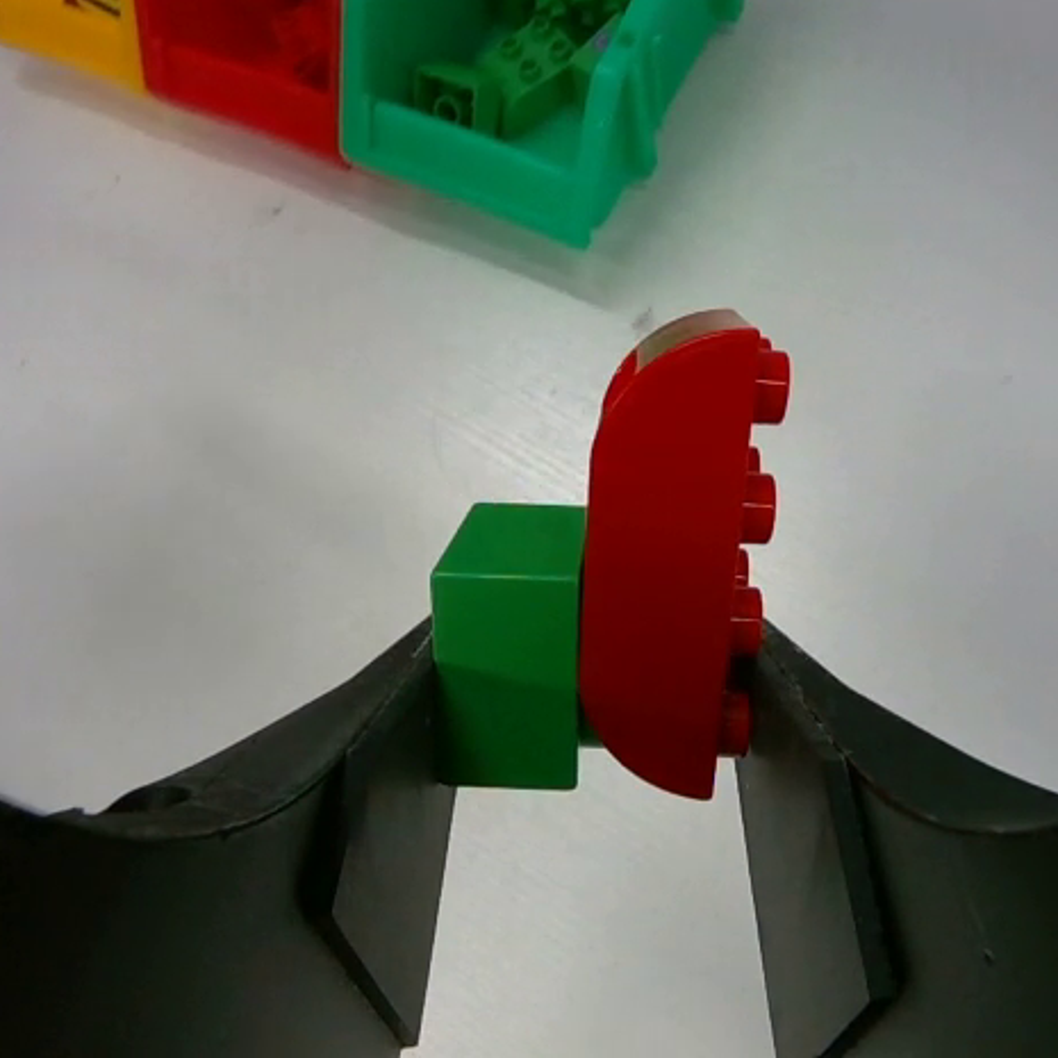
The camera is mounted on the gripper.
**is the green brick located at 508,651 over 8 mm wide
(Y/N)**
Y

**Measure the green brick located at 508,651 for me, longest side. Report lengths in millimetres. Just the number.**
43

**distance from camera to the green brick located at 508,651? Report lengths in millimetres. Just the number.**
121

